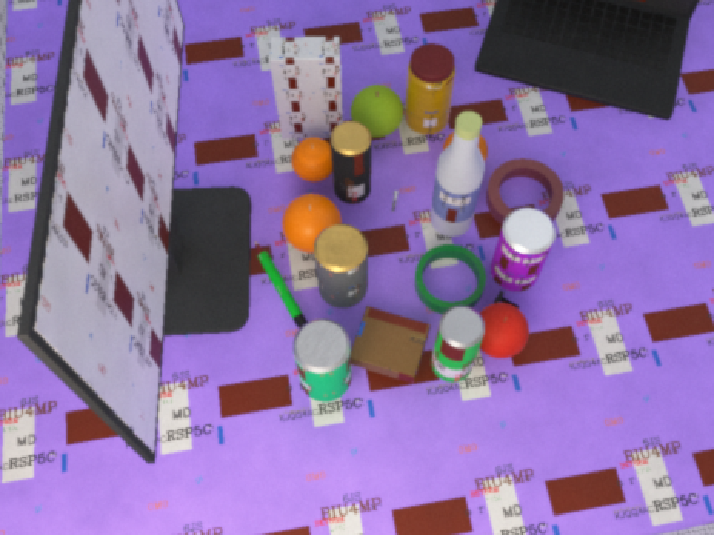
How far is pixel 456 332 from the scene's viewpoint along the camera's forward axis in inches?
37.58

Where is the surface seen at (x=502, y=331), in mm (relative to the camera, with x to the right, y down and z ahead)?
(180, 79, 1030)

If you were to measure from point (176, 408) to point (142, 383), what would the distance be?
209 millimetres

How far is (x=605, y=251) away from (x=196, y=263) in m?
0.562

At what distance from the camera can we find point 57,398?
3.499 ft

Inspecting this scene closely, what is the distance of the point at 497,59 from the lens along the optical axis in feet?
4.200

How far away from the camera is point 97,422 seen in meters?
1.053

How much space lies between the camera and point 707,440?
40.62 inches

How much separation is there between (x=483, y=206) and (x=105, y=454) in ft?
1.958

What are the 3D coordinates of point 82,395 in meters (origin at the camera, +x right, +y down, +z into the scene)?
(-0.221, 0.103, 0.684)

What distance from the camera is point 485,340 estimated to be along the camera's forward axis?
1.040 m

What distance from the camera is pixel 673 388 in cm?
106.1

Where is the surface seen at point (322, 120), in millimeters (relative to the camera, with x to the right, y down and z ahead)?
(-49, -211, 1192)

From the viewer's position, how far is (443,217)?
3.673ft

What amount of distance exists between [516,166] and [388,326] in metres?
0.307

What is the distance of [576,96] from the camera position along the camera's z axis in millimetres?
1256
